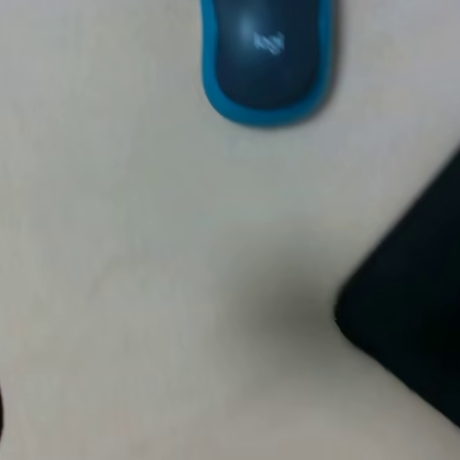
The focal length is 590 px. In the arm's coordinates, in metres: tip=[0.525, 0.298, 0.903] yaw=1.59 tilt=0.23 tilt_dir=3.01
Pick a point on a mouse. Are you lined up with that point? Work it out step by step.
Mouse: pixel (268, 42)
Where the gripper would land: (214, 233)
Error right in the image ≈ 0.023 m
Error up in the image ≈ 0.085 m
Image right, in the arm's axes = (cos(yaw), sin(yaw)) = (cos(1.59), sin(1.59)) = (-0.019, 1.000)
Image up, in the arm's axes = (-sin(yaw), cos(yaw)) = (-1.000, -0.019)
Move = error right * image right + error up * image up = 0.023 * (-0.019, 1.000) + 0.085 * (-1.000, -0.019) = (-0.085, 0.021) m
Target = tip + move = (0.525, 0.298) + (-0.085, 0.021) = (0.440, 0.319) m
Distance to move = sqrt((-0.085)^2 + 0.021^2) = 0.088 m
Lined up (within 0.02 m)? 0.088 >= 0.02, so no
